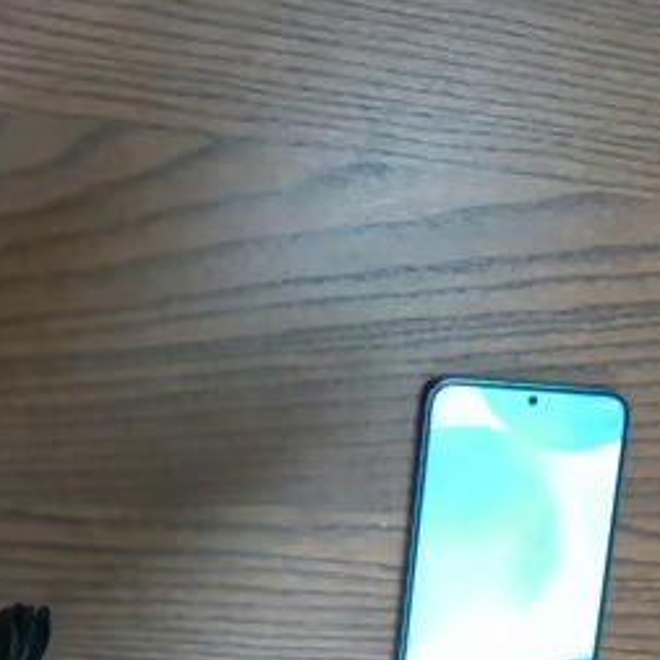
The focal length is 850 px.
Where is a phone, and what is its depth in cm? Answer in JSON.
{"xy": [520, 442], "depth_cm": 29.7}
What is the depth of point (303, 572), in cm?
29.2
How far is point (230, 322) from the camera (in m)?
0.28
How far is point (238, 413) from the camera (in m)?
0.28
